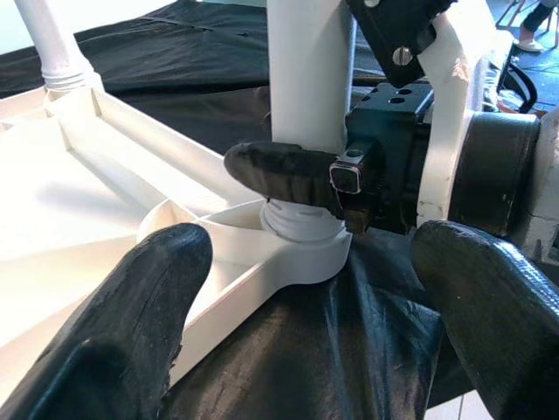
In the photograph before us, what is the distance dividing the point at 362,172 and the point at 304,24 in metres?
0.059

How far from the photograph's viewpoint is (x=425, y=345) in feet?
0.574

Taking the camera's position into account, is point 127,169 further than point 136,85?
No

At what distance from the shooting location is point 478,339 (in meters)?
0.074

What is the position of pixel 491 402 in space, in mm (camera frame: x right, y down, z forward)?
(41, 38, 70)

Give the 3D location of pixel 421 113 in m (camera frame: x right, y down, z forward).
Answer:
(0.049, -0.034, 0.125)

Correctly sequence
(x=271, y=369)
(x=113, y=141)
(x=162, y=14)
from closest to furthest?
(x=271, y=369) < (x=113, y=141) < (x=162, y=14)

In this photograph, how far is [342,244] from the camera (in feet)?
0.623

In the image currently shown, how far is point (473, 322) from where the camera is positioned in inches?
2.96

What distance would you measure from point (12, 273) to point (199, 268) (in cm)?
14.0

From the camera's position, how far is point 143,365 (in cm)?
6.4

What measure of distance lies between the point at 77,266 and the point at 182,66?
0.346 m

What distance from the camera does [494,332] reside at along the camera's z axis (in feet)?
0.226

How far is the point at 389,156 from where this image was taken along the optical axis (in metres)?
0.131

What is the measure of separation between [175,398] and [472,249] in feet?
0.483

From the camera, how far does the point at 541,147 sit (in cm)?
11.0

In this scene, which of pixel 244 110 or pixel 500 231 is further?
pixel 244 110

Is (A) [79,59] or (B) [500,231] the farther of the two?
(A) [79,59]

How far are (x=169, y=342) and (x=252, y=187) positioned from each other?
9.8 cm

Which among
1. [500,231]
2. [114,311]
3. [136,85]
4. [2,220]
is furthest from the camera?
[136,85]

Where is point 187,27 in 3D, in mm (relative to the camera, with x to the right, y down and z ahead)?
(-166, -319, 620)

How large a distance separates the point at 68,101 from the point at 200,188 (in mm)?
174

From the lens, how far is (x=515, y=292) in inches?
2.53
